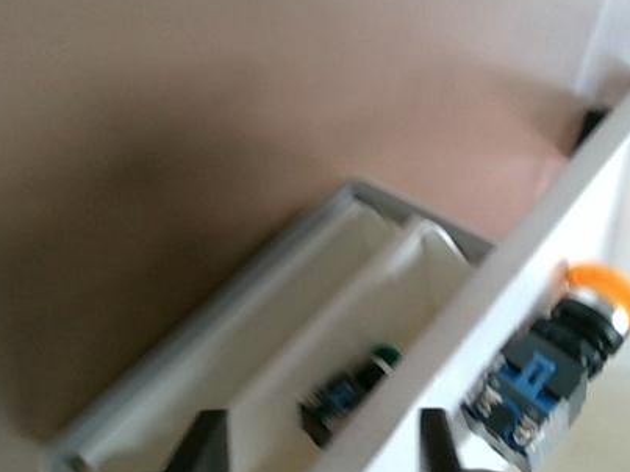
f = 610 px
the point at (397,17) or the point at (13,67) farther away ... the point at (397,17)
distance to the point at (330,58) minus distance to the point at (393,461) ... 4.8 inches
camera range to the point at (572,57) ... 26.8 inches
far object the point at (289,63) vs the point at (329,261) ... the point at (329,261)
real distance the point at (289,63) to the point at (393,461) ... 9.4 inches
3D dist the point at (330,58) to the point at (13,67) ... 7.8 inches
